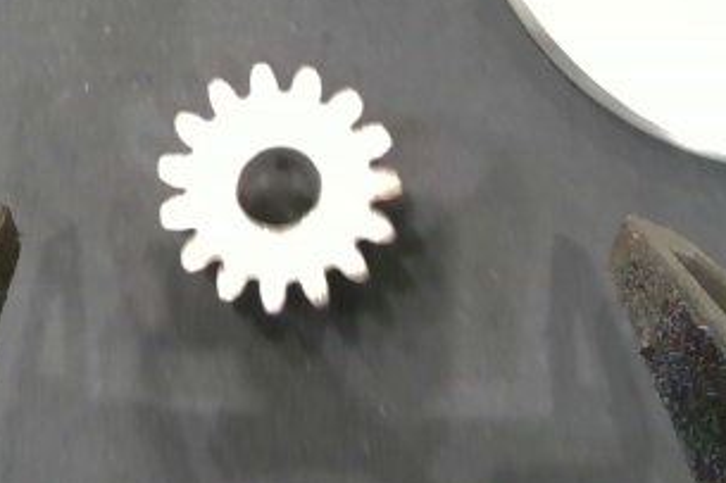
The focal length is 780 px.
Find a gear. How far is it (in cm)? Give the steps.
Pixel: (279, 251)
Edges: (209, 119), (365, 276)
Apparent span = sqrt((365 - 209)**2 + (276 - 119)**2) = 221 px
Physical span ~ 3.9 cm
Distance from the camera = focal length * physical span / apparent span = 780 * 3.9 / 221 = 13.8 cm
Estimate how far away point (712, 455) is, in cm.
9.6
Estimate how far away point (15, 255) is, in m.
0.132
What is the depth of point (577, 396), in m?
0.162
